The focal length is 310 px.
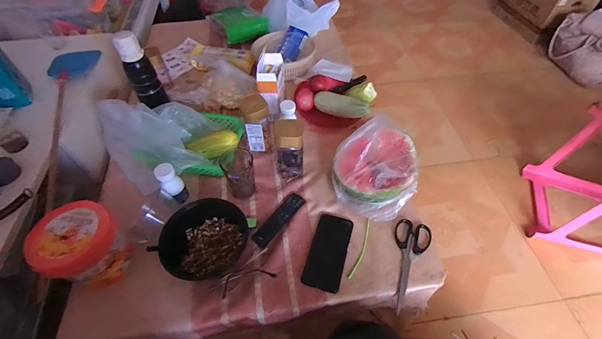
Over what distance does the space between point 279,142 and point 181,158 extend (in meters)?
0.23

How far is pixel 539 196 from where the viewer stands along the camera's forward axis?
47.84 inches

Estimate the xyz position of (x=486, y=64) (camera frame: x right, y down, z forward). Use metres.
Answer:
(1.042, -0.586, 1.729)

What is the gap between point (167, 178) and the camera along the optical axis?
0.65 meters

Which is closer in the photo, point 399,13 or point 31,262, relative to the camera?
point 31,262

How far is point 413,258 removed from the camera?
637mm

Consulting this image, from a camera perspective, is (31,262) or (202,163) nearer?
(31,262)

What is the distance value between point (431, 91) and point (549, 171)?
24.60 inches

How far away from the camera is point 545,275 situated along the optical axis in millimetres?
1067

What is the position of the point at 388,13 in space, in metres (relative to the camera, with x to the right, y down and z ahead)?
(0.666, -1.189, 2.346)

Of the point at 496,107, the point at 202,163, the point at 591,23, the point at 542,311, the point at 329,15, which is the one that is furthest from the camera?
the point at 591,23

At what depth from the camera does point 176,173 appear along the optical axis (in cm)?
68.3

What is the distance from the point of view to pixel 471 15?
7.462 ft

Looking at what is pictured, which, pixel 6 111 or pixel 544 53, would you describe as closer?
pixel 6 111

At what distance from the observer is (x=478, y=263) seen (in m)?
1.05

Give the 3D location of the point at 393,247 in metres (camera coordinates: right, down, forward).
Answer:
(0.195, 0.165, 0.653)

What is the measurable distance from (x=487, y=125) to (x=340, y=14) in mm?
1362

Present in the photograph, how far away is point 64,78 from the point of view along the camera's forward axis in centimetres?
84.2

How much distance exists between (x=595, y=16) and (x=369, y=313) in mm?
1991

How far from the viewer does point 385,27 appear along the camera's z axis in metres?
2.19

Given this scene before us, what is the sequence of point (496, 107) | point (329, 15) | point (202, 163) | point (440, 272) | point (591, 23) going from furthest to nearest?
point (591, 23) → point (496, 107) → point (329, 15) → point (202, 163) → point (440, 272)

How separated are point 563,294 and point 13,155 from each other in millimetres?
1605

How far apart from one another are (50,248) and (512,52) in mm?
2204
